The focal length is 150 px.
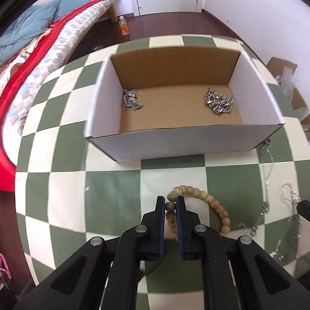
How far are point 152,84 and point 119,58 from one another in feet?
0.216

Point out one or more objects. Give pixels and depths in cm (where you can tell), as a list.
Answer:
- white cardboard box (177, 145): 13.7 cm
- wooden bead bracelet (212, 202)

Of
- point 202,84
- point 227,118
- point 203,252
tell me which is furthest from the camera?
point 202,84

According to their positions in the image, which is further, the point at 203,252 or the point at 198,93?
the point at 198,93

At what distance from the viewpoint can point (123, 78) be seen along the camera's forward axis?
0.607 feet

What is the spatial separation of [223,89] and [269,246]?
0.236 metres

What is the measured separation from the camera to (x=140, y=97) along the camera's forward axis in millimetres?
201

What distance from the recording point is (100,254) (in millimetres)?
58

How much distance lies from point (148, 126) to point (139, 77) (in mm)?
75

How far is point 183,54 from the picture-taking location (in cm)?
15.2

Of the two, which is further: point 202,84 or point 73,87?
point 73,87

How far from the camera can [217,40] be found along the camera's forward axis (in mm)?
247

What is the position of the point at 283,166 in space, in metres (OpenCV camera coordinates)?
(0.178, 0.014, 0.146)

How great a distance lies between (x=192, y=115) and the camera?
0.182 metres

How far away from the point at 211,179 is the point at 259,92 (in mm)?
116

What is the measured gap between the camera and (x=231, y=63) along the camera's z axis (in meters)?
0.155

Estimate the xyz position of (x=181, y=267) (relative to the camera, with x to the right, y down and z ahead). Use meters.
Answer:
(0.027, 0.126, 0.127)

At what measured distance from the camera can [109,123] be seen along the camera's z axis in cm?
15.4
